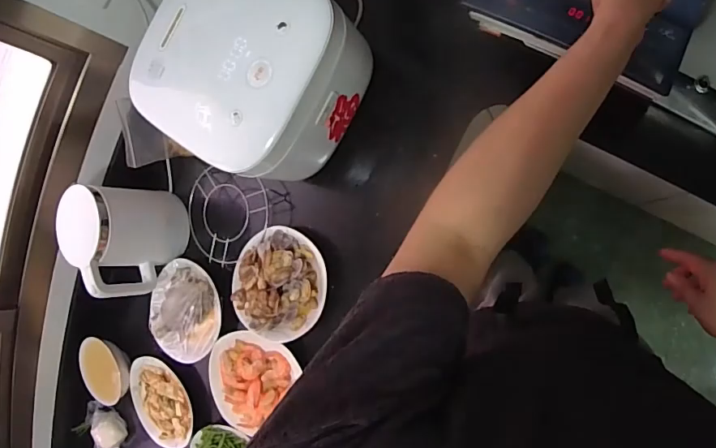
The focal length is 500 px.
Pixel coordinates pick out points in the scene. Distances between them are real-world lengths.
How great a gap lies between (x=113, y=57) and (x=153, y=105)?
20.0 centimetres

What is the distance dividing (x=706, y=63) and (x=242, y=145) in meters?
0.70

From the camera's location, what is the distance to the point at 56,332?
0.94 m

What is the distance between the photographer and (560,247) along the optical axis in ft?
4.75

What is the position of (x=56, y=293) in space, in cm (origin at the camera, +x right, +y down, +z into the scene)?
(-64.2, 16.0, 90.7)

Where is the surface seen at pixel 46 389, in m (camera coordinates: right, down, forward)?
(-0.746, 0.398, 0.959)

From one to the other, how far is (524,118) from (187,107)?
19.50 inches

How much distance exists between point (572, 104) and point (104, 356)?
1.00 metres

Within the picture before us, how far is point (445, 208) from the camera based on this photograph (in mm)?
388

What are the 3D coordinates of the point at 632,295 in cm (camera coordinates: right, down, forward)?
(82.5, 23.8, 134.9)

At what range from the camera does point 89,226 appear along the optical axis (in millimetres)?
750

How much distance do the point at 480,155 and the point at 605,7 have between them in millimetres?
165

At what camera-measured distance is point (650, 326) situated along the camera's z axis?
50.91 inches

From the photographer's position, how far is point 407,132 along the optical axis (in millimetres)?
867

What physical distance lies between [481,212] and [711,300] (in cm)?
26.1

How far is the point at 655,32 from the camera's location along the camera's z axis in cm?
51.5

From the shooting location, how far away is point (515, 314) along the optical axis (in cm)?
53.5

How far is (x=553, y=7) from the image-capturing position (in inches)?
21.52
